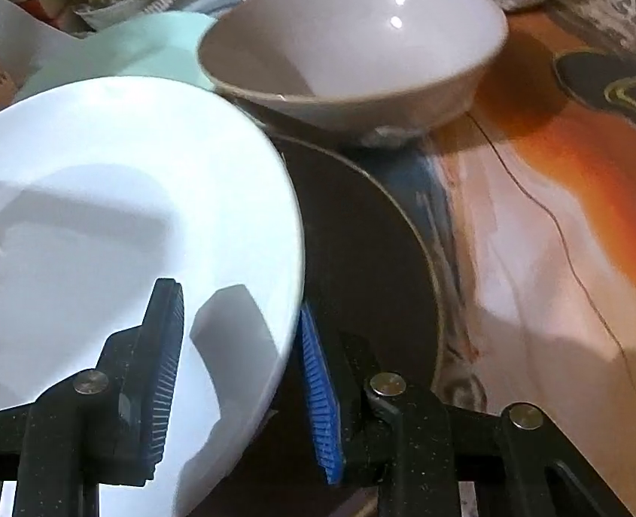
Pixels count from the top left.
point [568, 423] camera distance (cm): 13.4
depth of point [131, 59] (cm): 32.5
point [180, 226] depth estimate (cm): 14.8
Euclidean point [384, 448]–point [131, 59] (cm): 35.2
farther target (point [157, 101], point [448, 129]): point [448, 129]
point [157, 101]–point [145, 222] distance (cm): 4.9
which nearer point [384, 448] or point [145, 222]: point [384, 448]
